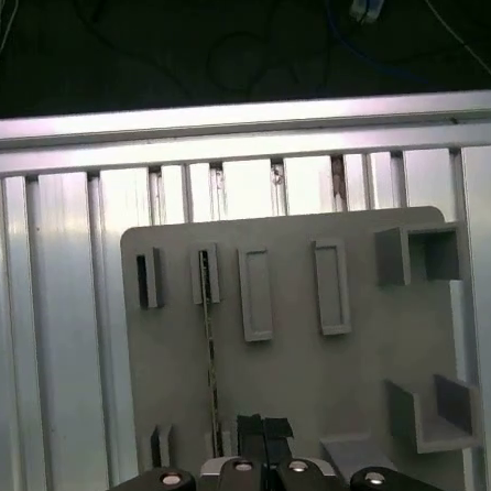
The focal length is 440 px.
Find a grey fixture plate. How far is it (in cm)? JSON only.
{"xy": [316, 380], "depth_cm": 27.6}
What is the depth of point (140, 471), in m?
0.269
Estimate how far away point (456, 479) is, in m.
0.278
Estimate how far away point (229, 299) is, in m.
0.275
